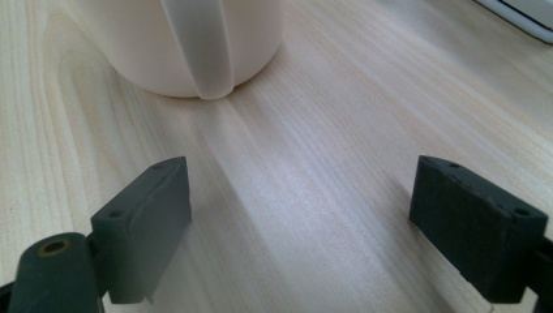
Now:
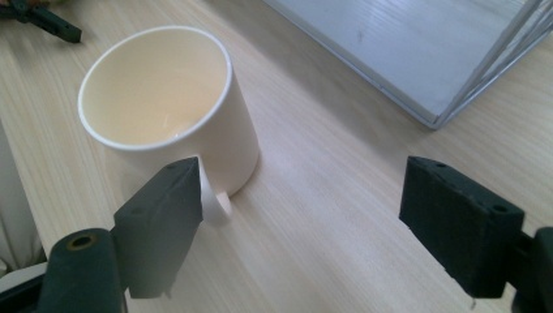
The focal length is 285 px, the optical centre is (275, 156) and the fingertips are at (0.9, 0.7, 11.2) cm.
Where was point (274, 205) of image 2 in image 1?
[299, 113]
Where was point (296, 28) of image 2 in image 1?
out of view
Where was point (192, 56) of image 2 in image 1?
out of view
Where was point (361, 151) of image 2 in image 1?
[439, 60]
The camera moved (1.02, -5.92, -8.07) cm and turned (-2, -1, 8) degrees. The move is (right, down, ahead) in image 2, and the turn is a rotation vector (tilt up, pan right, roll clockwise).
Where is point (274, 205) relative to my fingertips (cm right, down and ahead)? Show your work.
Same point in image 1: (299, 113)
Lens distortion: small
With the camera's turn undone = (299, 113) rotated by (2, 1, -8) degrees = (297, 99)
Shift in y = 99 - 205 = -106 px
Pixels from centre = 99 - 156 = -57 px
Depth = (focal length · move down - pixels from centre · move ahead) / shift = (285 · (-5.92) - (-57) · (-8.07)) / (-106) = (-1687.2 - 459.99) / (-106) = -2147.19 / (-106) = 20.3 cm
Right of the camera = (x - centre x) · depth / focal length = (274 - 275) · 20.3 / 285 = -0.1 cm
Down from the camera = (y - centre y) · depth / focal length = (205 - 156) · 20.3 / 285 = 3.5 cm
Offset = (right, down, depth) - fingertips = (-0.1, 3.5, 20.3) - (0.9, 0.7, 11.2) = (-1.0, 2.8, 9.1) cm
Between the fingers? no
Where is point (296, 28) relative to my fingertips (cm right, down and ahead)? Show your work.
Same point in image 1: out of view, so can't triangulate
Depth ≈ 28.3 cm
Right of the camera = (x - centre x) · depth / focal length = (296 - 275) · 28.3 / 285 = 2.1 cm
Down from the camera = (y - centre y) · depth / focal length = (28 - 156) · 28.3 / 285 = -12.7 cm
Offset = (right, down, depth) - fingertips = (2.1, -12.7, 28.3) - (0.9, 0.7, 11.2) = (1.2, -13.4, 17.1) cm
Between the fingers? no
